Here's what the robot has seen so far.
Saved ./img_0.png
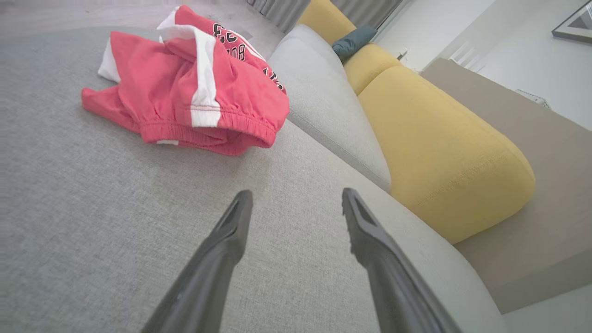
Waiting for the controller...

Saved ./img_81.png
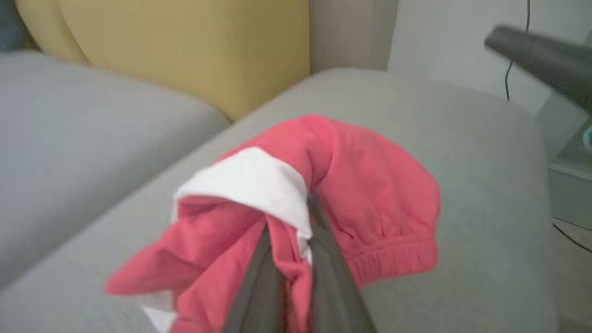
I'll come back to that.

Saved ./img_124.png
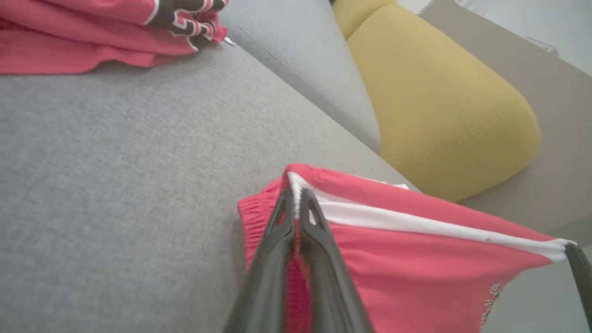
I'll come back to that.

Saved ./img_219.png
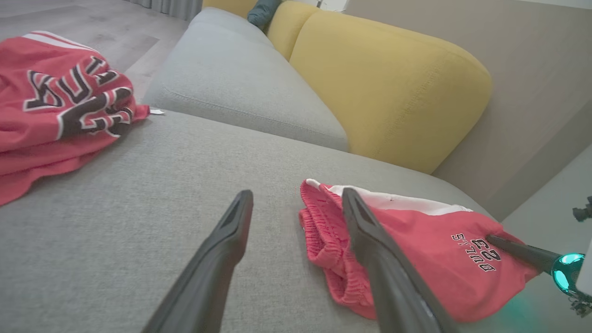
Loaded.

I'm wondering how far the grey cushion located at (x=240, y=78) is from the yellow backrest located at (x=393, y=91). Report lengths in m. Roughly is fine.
0.43 metres
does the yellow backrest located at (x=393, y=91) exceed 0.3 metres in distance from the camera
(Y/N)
Y
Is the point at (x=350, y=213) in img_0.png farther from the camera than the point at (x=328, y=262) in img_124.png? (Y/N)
Y
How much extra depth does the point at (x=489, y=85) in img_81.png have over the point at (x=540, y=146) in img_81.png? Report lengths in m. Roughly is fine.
0.35 metres
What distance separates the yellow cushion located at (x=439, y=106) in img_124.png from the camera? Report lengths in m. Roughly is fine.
0.64 metres
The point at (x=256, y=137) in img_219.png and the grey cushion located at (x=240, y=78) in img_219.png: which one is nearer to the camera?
the point at (x=256, y=137) in img_219.png
